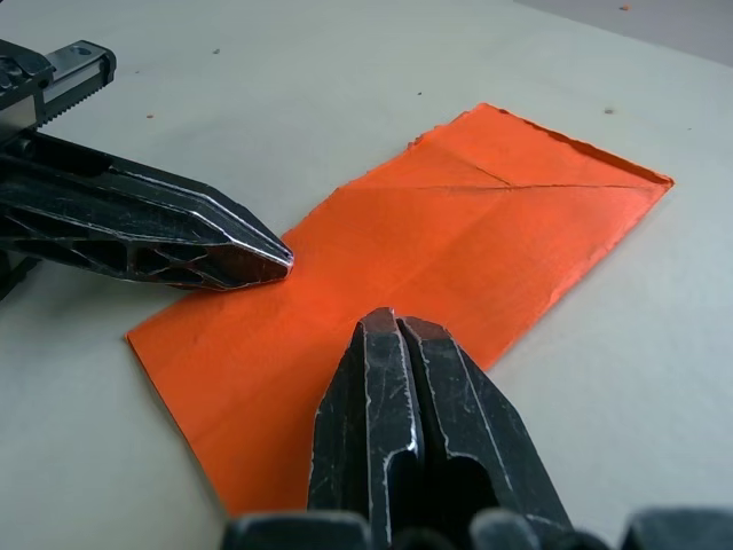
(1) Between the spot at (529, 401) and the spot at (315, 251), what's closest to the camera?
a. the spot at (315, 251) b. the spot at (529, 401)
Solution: b. the spot at (529, 401)
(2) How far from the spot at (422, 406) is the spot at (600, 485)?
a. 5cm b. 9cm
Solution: a. 5cm
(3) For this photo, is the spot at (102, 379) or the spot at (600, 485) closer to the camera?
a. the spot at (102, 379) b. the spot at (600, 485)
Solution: b. the spot at (600, 485)
